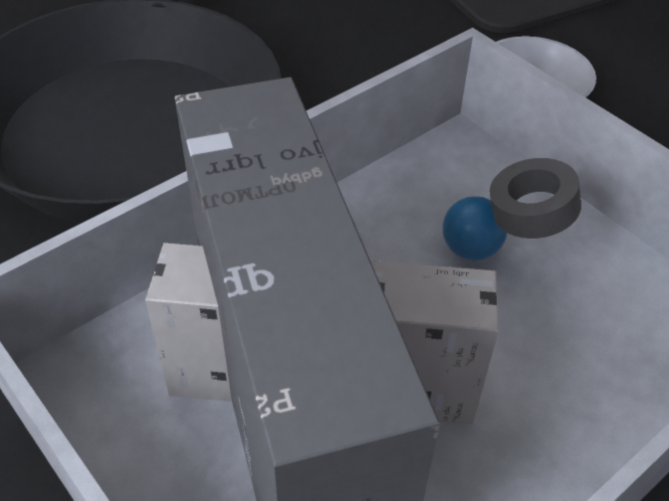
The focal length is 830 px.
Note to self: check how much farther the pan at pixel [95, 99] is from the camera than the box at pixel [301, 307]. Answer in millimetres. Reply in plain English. Close to 344mm.
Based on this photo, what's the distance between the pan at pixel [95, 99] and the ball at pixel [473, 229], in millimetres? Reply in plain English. Somewhere around 329mm.
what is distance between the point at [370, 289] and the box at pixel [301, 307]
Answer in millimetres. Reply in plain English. I get 29mm.
